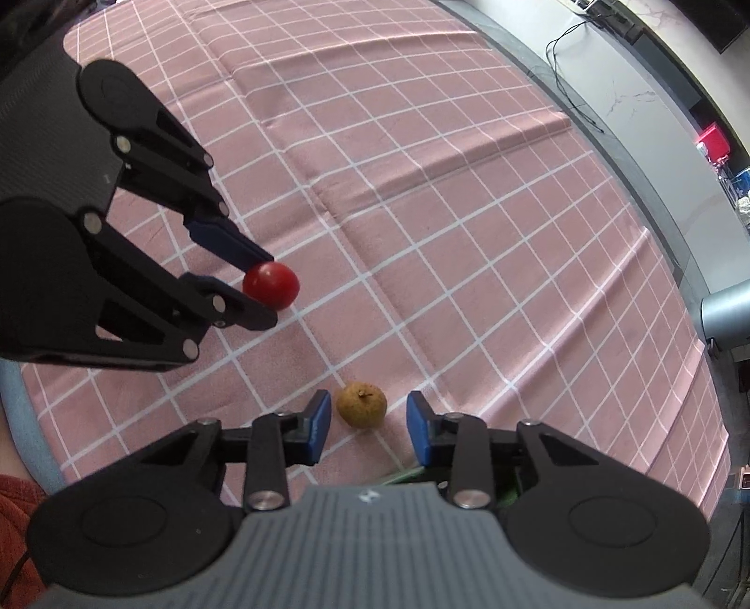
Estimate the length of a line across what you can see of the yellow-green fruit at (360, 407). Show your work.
True size ≈ 2.5 cm
Opposite edges: (360, 382), (360, 428)
Size in pixels = 428 - 382 = 46 px
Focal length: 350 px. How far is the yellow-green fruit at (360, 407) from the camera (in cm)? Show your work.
Depth = focal length · true size / size in pixels = 350 · 2.5 / 46 = 19.0 cm
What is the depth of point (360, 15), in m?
0.311
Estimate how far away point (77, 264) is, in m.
0.072
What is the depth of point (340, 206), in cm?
22.9
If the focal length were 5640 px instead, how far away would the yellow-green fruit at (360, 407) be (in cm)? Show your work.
Depth = focal length · true size / size in pixels = 5640 · 2.5 / 46 = 306.5 cm
